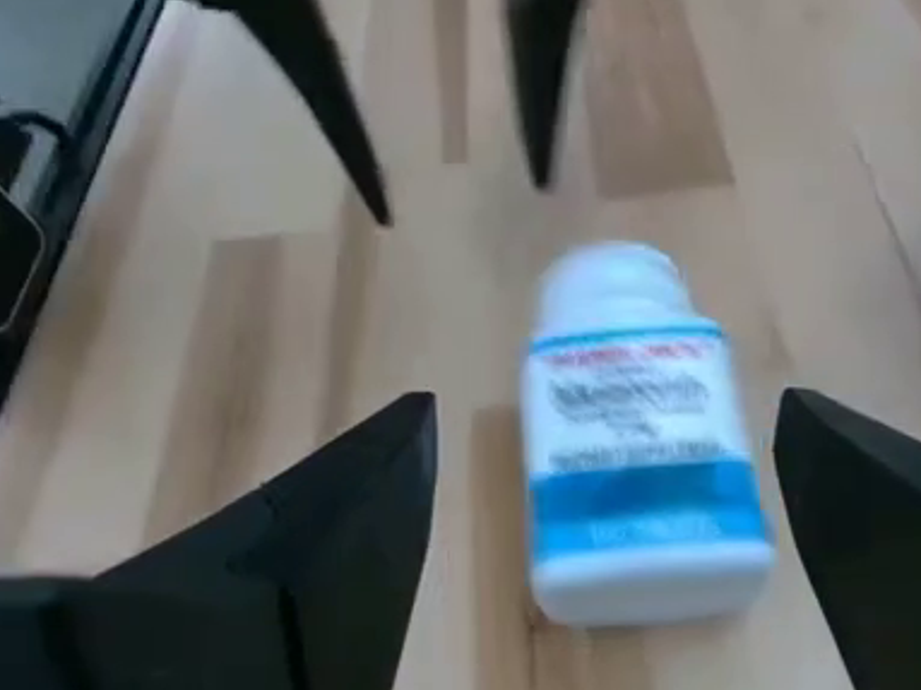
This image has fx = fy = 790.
Q1. If a grasp were aimed at the exact centre of this view, on which side of the white bottle @ (x=650, y=527) would the gripper close, right or left?
A1. left

Q2. Would the white bottle @ (x=650, y=527) be cut away before the middle if you cropped the photo bit by bit from its right side?
A2. yes

